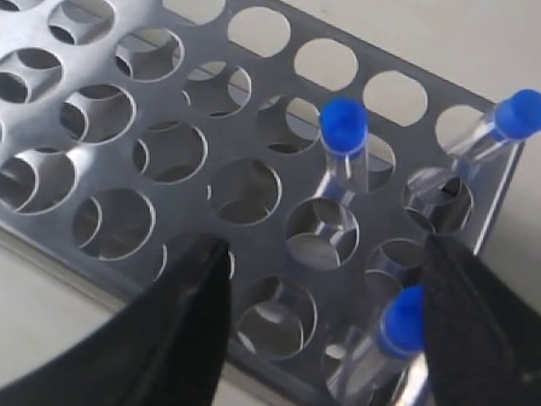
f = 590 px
Q: how far should the hand go to the side and up or down to be in front of the rack seen at (93, 112)
Answer in mm. Positive means right and up.
A: (-75, +6)
Q: Report the distance the rack seen at (93, 112) lies ahead of the fingertips along the gripper's heading. Answer in mm.
A: 80
